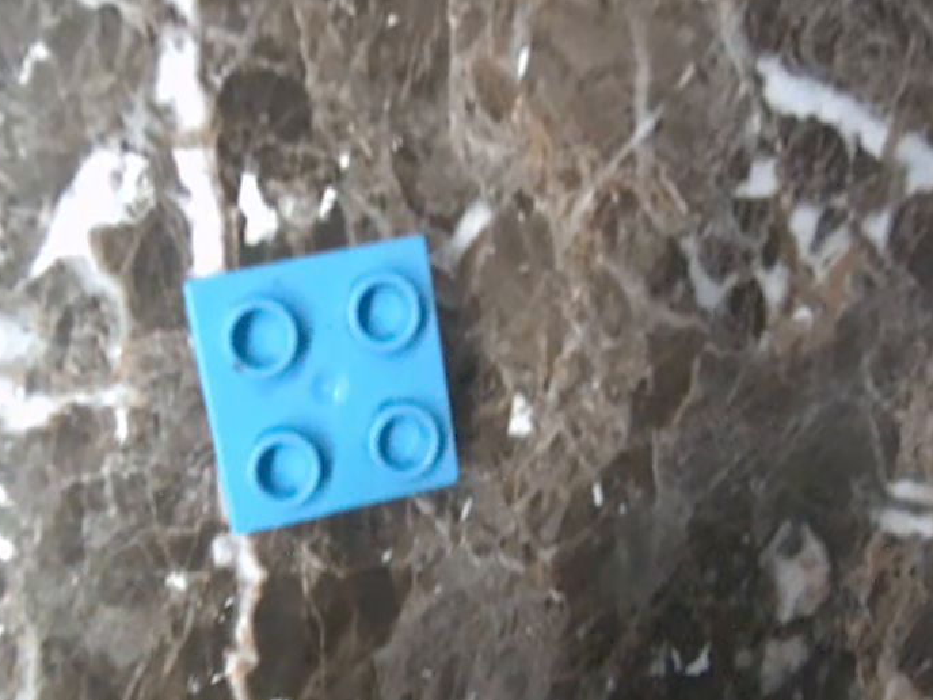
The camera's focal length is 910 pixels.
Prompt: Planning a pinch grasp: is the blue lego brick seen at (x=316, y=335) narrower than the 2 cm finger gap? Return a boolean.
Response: false

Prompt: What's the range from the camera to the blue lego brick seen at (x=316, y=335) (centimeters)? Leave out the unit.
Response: 11.8

